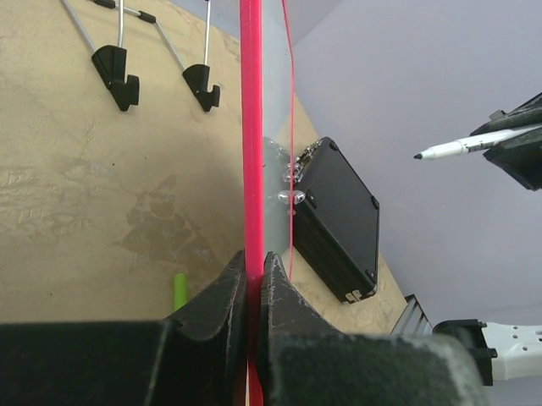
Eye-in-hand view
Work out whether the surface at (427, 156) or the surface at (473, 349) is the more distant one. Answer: the surface at (473, 349)
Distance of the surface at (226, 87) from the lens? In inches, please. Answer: ~23.0 inches
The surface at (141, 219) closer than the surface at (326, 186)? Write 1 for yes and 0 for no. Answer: 1
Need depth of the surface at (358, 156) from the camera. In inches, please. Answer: ~33.3 inches
